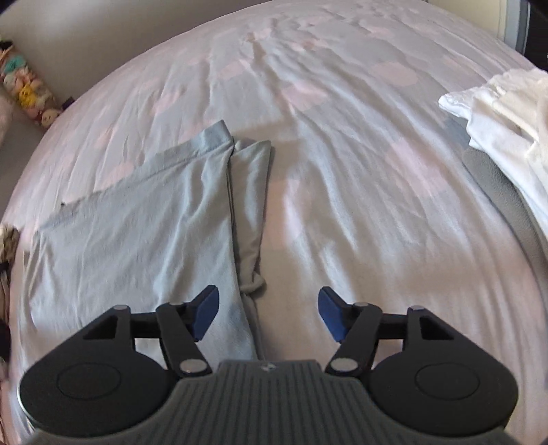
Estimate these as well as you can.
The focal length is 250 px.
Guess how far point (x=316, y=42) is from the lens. 380 mm
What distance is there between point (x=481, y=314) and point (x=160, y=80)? 694 mm
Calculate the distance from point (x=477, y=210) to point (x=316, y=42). 406 mm
